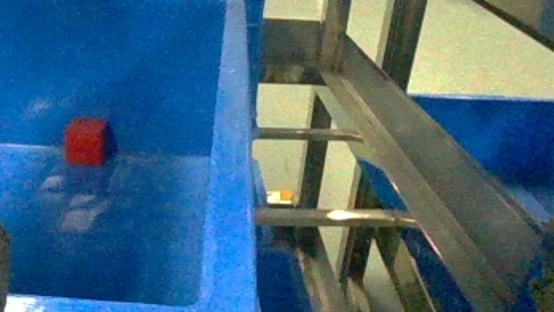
Quick check: width of the red magnetic block at (85, 134)?
approximately 4.1 cm

Depth reading at the red magnetic block at (85, 134)?
approximately 62.8 cm

